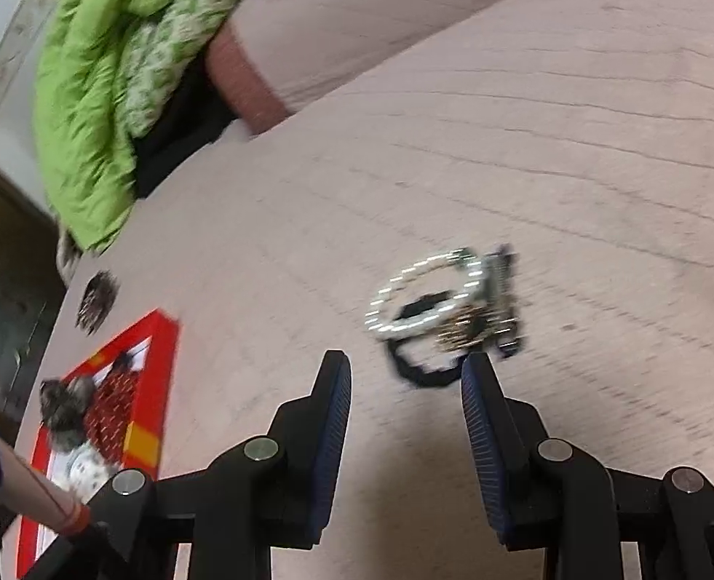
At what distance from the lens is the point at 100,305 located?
0.572 metres

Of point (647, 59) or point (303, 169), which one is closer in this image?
point (647, 59)

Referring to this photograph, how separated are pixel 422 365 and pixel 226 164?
0.507 metres

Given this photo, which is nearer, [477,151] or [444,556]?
[444,556]

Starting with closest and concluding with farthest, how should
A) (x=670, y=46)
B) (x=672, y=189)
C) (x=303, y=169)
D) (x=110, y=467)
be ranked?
(x=672, y=189) → (x=670, y=46) → (x=110, y=467) → (x=303, y=169)

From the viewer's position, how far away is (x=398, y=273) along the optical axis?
0.278 m

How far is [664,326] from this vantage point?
6.26 inches

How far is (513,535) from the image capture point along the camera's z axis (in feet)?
0.219

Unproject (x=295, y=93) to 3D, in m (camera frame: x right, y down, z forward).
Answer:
(-0.092, -0.277, 0.591)

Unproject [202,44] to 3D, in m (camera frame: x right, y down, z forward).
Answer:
(-0.248, -0.367, 0.583)

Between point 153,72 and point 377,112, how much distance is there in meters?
0.427

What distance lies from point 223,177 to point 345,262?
35.4cm

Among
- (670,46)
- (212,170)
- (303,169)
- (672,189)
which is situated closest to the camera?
(672,189)

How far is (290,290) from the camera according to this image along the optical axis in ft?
1.117

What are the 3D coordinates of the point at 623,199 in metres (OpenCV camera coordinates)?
(0.141, -0.046, 0.204)

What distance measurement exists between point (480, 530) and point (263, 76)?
0.611m

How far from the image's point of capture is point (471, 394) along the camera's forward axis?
10.7 cm

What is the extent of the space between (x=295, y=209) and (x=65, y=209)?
2.073ft

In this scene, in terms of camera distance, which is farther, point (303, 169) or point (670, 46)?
point (303, 169)

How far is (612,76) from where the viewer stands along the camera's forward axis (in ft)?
0.830

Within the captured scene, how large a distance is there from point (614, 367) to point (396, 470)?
11.2 cm

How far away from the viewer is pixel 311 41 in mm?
534

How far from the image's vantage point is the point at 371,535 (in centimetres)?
19.0
